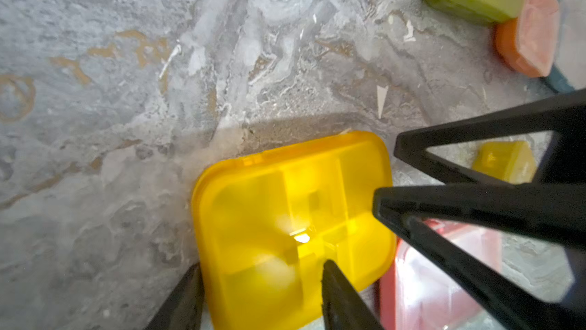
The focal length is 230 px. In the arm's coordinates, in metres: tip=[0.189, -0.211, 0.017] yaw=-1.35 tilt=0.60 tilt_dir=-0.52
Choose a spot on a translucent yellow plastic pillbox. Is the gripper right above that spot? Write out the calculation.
Translucent yellow plastic pillbox: pixel (282, 204)
Going straight down, the gripper lands at: (262, 272)
Offset right in the picture ≈ 0.005 m
Offset up in the picture ≈ 0.028 m
Picture right, in the arm's axes = (cos(yaw), sin(yaw)) = (cos(-1.35), sin(-1.35)) = (0.219, -0.976)
Picture up, in the arm's axes = (-sin(yaw), cos(yaw)) = (0.976, 0.219)
Move = offset right × picture right + offset up × picture up = 0.005 × (0.219, -0.976) + 0.028 × (0.976, 0.219) = (0.028, 0.001) m
Goal = tip + move = (0.189, -0.211) + (0.028, 0.001) = (0.217, -0.210) m
Length of the move = √(0.028² + 0.001²) = 0.028 m
Lined up (within 0.02 m)? 0.028 ≥ 0.02, so no
